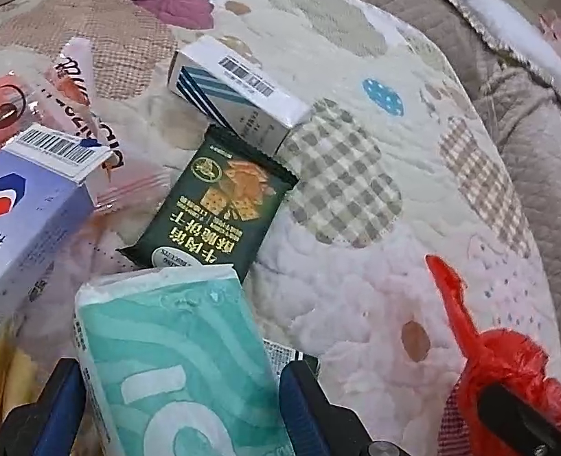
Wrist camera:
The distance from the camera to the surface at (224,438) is 100 millimetres.
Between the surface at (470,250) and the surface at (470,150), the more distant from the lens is the surface at (470,150).
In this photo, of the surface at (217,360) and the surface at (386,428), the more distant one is the surface at (386,428).
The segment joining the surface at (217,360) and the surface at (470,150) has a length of 332 millimetres.
